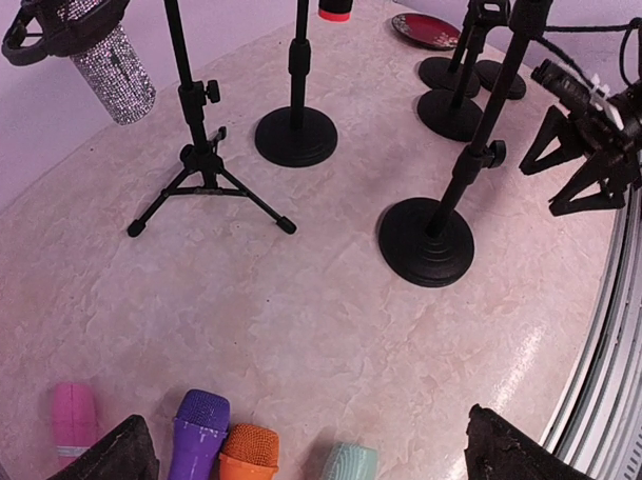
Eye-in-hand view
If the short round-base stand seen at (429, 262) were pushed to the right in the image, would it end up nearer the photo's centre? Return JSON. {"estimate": "no"}
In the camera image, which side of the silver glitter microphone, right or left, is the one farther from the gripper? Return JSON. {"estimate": "left"}
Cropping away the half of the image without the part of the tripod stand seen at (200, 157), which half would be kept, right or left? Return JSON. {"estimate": "left"}
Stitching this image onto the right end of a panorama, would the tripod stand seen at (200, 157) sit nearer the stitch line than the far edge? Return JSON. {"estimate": "yes"}
